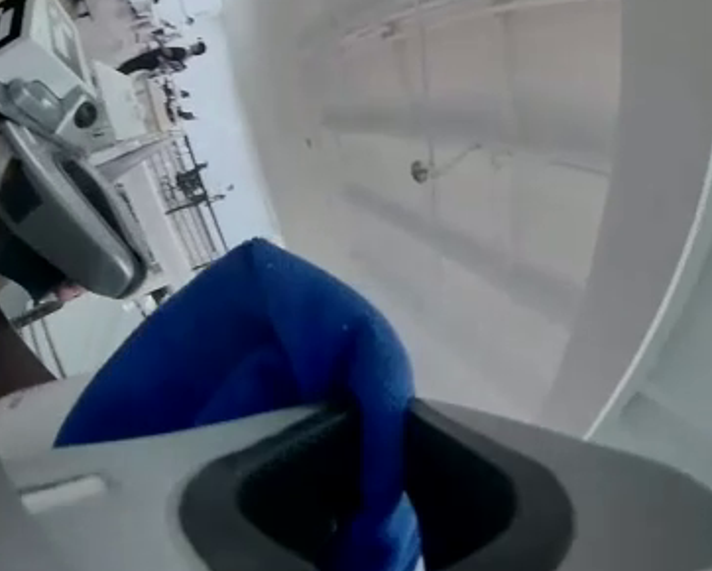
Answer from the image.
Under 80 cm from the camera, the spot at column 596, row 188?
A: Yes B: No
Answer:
B
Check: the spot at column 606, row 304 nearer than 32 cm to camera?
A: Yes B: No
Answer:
B
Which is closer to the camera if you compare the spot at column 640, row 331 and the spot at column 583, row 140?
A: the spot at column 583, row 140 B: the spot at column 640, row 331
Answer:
B
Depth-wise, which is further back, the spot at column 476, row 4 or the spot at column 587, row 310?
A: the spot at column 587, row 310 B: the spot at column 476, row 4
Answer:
B
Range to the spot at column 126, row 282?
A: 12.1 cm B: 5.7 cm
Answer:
A
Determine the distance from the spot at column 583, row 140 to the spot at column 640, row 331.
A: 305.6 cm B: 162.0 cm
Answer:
B
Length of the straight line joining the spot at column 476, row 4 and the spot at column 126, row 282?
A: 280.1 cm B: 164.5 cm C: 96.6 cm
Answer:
A
